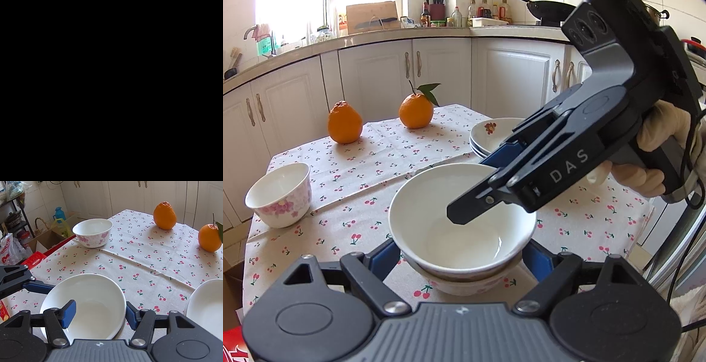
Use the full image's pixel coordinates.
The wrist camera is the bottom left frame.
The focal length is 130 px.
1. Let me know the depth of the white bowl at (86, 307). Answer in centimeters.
About 17.0 cm
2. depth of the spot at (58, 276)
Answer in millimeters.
About 303 mm
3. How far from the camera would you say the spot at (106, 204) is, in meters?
About 1.325 m
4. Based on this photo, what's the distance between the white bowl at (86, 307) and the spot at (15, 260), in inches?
About 44.1 in
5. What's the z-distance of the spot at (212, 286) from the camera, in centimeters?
About 19.7 cm
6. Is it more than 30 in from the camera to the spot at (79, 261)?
No
